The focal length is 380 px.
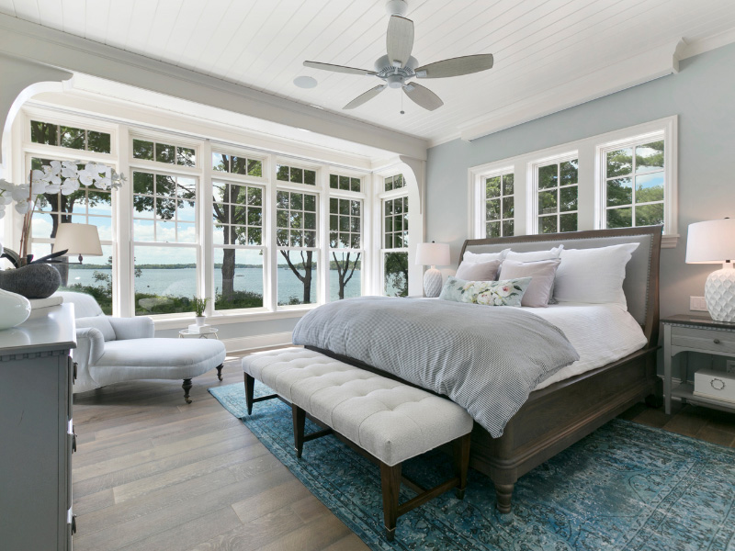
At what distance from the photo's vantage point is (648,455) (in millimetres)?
2205

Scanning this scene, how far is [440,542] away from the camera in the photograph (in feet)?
4.94

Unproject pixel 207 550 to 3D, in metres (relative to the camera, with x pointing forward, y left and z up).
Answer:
(1.46, 0.62, -1.06)

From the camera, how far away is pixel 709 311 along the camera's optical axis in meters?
2.71

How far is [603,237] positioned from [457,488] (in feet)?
9.19

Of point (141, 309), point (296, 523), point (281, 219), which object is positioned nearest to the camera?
point (296, 523)

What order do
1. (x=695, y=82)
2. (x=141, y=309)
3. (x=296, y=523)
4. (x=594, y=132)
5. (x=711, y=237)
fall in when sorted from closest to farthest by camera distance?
(x=296, y=523) → (x=711, y=237) → (x=695, y=82) → (x=594, y=132) → (x=141, y=309)

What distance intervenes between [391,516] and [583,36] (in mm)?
3568

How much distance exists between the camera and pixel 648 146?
136 inches

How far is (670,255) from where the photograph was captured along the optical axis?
320 cm

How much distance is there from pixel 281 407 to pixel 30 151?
11.8ft

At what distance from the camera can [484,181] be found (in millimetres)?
4863

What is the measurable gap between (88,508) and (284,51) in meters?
3.34

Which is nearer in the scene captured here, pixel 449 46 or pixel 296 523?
pixel 296 523

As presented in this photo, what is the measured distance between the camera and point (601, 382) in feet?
7.80

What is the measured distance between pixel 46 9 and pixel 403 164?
3858 millimetres

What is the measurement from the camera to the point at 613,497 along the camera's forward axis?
5.90 feet

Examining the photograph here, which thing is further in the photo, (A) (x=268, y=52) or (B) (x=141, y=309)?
(B) (x=141, y=309)

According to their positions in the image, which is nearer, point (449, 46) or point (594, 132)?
point (449, 46)

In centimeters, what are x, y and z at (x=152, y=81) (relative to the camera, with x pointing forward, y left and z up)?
(332, 189, 171)

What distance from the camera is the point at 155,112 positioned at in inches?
164

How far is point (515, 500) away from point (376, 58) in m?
3.37

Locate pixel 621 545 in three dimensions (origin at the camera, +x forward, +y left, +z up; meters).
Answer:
(1.48, -0.99, -1.06)
